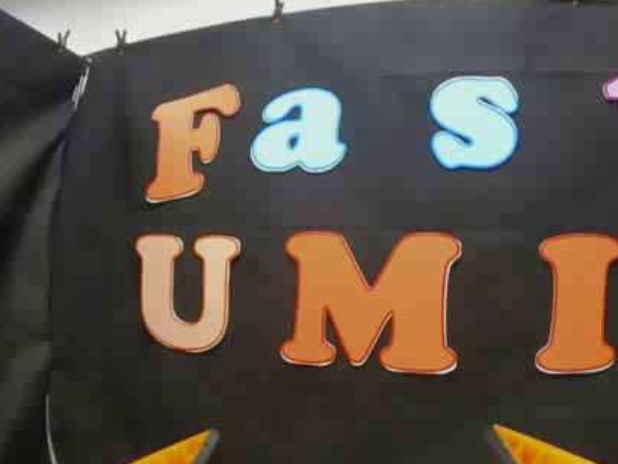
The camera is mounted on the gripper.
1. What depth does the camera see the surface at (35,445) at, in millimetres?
Roughly 1071 mm.
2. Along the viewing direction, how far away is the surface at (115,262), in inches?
Roughly 48.8 in.
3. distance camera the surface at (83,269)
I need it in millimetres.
Roughly 1269 mm.
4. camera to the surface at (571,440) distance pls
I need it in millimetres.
Roughly 749 mm.
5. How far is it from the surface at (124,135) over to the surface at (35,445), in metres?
Roughly 1.035 m.
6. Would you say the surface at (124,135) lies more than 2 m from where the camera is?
No.
